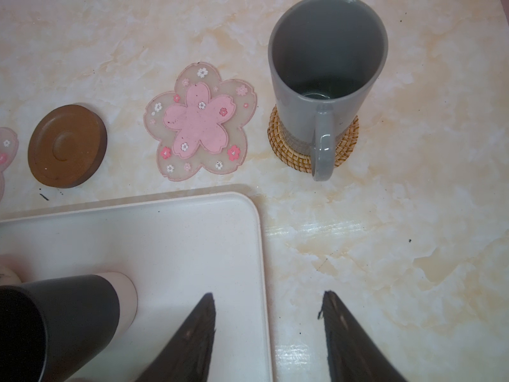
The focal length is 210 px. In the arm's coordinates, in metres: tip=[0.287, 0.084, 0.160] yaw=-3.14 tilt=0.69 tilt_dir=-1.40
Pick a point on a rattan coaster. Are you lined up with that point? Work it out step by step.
Rattan coaster: pixel (290, 155)
Spot straight below the gripper: (283, 261)
Offset right in the picture ≈ 0.010 m
Offset up in the picture ≈ 0.113 m
Picture right, in the arm's axes = (cos(yaw), sin(yaw)) = (cos(-3.14), sin(-3.14)) = (-1.000, -0.002)
Picture up, in the arm's axes = (-sin(yaw), cos(yaw)) = (0.002, -1.000)
Move = offset right * picture right + offset up * picture up = 0.010 * (-1.000, -0.002) + 0.113 * (0.002, -1.000) = (-0.010, -0.113) m
Target = tip + move = (0.287, 0.084) + (-0.010, -0.113) = (0.277, -0.029) m
Distance to move = sqrt((-0.010)^2 + (-0.113)^2) = 0.113 m
Lined up (within 0.02 m)? 0.113 >= 0.02, so no
